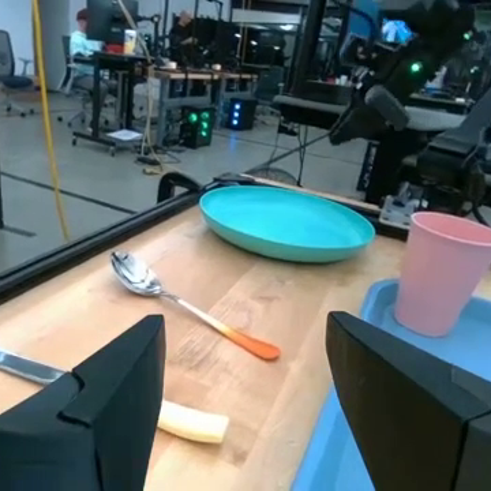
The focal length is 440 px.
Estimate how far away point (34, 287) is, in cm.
43.1
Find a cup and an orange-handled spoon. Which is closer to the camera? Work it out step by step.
Cup: pixel (453, 246), depth ≈ 39.6 cm
Orange-handled spoon: pixel (135, 274), depth ≈ 45.0 cm
Comparison: 39.6 < 45.0
Closer: cup
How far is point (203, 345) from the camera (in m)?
0.385
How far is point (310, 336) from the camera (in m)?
0.426
